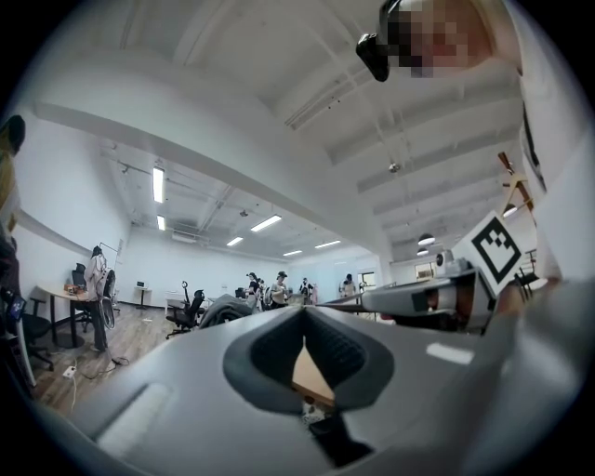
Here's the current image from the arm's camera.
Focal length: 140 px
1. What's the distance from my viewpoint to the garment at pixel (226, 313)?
approx. 0.45 m
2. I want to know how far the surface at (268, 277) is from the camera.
approx. 6.62 m
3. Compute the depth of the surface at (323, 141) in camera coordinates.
approx. 2.59 m
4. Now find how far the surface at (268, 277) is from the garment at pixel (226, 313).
approx. 6.54 m
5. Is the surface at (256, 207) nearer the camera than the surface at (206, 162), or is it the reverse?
the surface at (206, 162)
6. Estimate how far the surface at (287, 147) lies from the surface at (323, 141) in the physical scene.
approx. 1.17 m
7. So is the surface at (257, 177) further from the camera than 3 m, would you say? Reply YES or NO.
NO
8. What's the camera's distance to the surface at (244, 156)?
approx. 1.30 m
